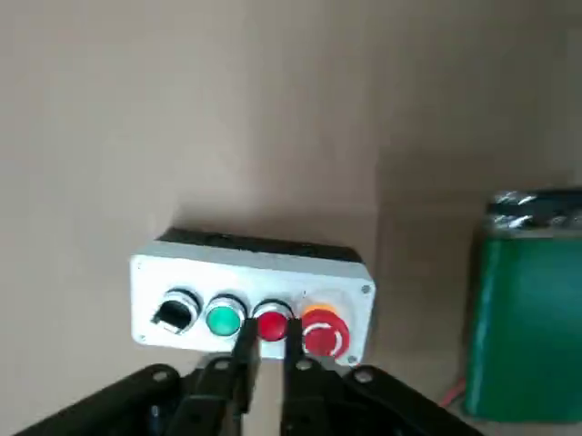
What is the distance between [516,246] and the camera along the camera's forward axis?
23.9cm

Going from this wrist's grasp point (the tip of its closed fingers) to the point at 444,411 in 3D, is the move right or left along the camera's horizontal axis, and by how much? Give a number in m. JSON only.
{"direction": "right", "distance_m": 0.047}

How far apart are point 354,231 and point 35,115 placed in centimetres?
27.4

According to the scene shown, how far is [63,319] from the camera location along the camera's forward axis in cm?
32.7

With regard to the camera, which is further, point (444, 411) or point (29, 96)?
point (29, 96)

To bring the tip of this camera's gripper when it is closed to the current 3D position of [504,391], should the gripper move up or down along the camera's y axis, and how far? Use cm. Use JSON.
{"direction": "down", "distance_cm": 7.9}

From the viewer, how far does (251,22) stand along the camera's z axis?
0.260 metres

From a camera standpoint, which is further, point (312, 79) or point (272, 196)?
point (272, 196)

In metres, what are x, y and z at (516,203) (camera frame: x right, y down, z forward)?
(0.152, -0.013, 0.238)

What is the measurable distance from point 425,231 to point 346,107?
0.123 meters

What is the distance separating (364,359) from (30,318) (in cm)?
31.6

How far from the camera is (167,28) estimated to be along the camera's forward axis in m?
0.261

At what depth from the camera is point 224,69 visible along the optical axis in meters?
0.269

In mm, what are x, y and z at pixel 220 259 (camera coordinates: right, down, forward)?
(-51, 26, 250)

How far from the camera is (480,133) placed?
28.0 centimetres

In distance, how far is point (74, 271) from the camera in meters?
0.314

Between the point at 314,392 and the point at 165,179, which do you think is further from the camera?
the point at 165,179

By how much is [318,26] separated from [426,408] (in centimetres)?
25.9

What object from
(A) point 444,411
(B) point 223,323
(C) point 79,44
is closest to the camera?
(A) point 444,411

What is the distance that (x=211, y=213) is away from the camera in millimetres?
299

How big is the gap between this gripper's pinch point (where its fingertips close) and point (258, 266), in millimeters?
93

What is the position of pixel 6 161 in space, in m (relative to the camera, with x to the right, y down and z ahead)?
(-0.236, -0.051, 0.288)

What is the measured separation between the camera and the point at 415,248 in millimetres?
305

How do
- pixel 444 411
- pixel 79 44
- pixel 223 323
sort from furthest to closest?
pixel 79 44
pixel 223 323
pixel 444 411

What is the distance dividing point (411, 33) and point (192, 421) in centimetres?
28.3

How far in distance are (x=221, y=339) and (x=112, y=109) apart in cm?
19.7

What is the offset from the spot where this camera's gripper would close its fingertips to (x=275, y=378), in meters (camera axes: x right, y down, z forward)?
(-0.009, 0.101, 0.186)
